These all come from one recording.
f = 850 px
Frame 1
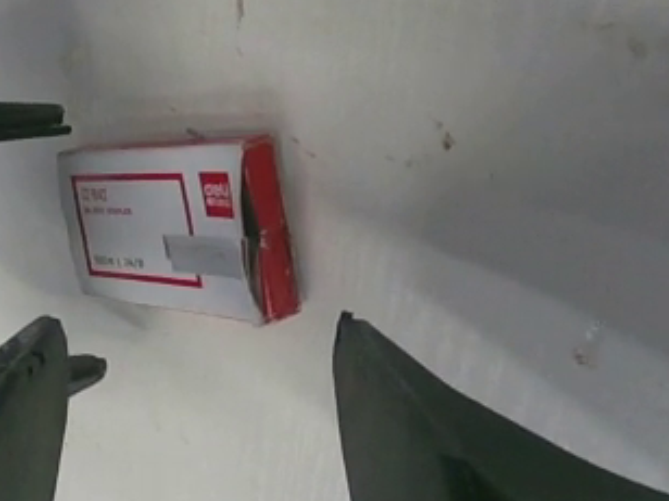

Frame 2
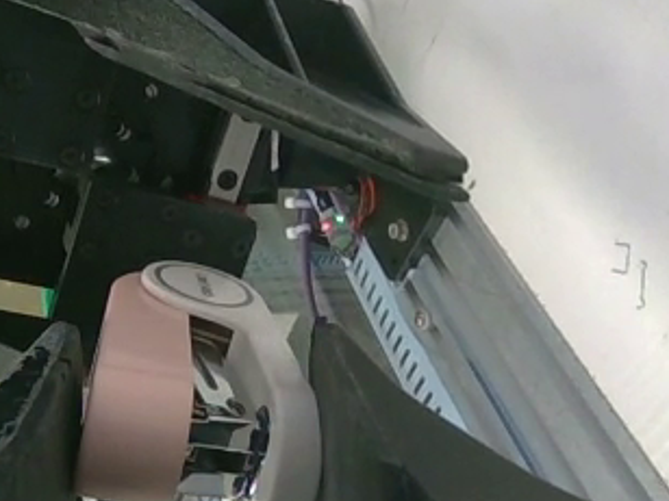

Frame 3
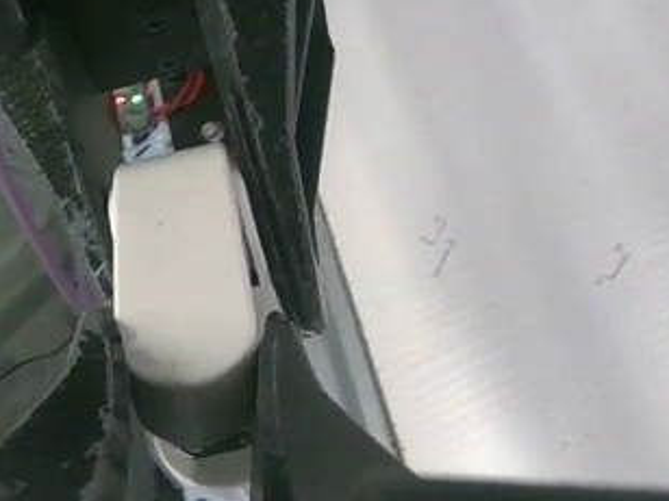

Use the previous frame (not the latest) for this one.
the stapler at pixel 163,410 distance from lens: 12 cm.
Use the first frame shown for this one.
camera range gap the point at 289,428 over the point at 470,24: 6 cm.
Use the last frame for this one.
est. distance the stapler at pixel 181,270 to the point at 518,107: 31 cm.
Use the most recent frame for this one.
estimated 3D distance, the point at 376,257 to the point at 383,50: 12 cm.
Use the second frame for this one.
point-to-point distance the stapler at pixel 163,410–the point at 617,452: 32 cm.
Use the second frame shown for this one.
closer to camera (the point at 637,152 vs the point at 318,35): The point at 318,35.
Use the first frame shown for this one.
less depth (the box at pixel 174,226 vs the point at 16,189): The box at pixel 174,226.
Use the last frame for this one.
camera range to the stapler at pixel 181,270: 14 cm.
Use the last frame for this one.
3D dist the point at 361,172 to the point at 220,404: 33 cm.
